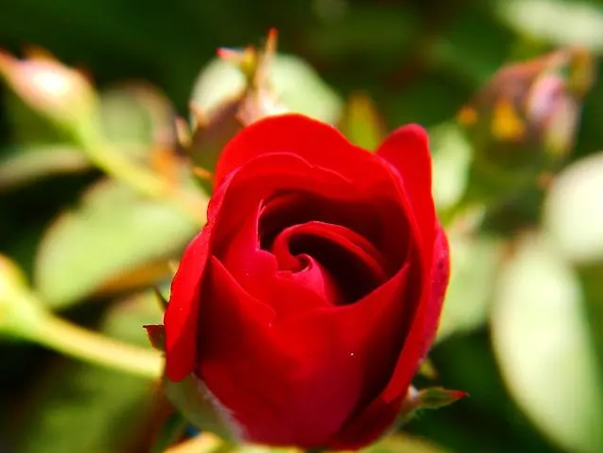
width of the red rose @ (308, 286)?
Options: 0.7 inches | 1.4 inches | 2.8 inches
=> 1.4 inches
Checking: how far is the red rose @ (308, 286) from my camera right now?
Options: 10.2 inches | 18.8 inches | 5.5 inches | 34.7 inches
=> 5.5 inches
